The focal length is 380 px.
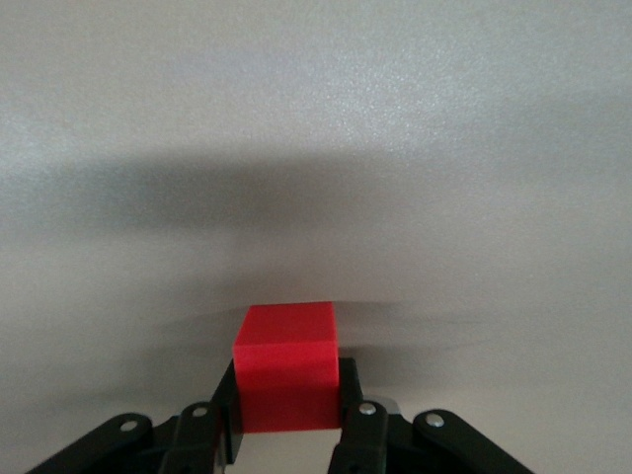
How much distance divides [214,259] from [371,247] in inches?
2.41

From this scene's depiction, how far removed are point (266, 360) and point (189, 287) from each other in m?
0.05

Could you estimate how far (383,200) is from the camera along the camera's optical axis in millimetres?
143

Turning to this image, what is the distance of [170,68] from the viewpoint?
132 mm

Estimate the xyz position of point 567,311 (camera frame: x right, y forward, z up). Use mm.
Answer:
(102, 155, -30)

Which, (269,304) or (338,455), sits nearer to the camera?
(338,455)

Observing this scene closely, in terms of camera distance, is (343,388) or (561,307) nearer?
(343,388)

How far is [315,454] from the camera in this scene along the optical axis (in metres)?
0.17

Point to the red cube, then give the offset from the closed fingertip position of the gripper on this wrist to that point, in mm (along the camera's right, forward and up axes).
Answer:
(287, 371), offset (0, -35, 15)

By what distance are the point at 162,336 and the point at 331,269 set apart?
0.248 ft

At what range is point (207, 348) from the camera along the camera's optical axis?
159 millimetres

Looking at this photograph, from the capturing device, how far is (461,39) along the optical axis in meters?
0.13

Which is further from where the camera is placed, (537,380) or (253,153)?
(537,380)

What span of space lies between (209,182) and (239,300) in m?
0.05

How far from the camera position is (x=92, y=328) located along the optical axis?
15.6 centimetres

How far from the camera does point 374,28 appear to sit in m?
0.13

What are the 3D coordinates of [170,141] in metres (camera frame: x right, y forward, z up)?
(-0.054, 0.138, 0.035)

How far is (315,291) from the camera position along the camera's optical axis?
153 millimetres
